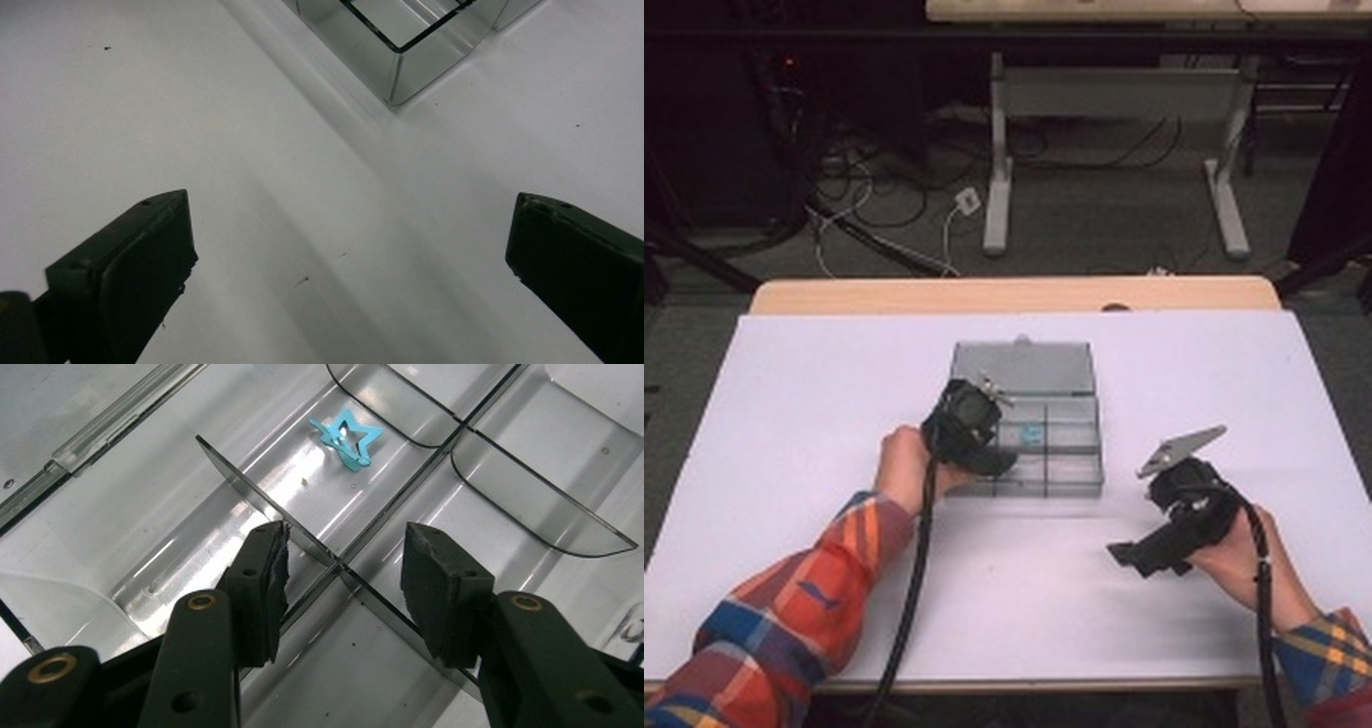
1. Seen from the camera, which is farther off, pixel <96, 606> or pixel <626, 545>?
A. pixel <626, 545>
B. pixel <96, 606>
B. pixel <96, 606>
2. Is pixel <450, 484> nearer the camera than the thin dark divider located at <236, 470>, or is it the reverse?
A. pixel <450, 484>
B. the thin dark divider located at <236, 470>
B. the thin dark divider located at <236, 470>
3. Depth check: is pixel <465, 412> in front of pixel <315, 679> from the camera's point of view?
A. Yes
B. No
B. No
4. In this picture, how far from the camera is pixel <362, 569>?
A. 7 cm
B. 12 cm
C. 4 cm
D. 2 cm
B. 12 cm
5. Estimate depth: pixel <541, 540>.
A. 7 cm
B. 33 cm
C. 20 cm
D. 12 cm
D. 12 cm
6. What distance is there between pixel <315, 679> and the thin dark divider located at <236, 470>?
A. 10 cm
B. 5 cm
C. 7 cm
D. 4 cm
C. 7 cm
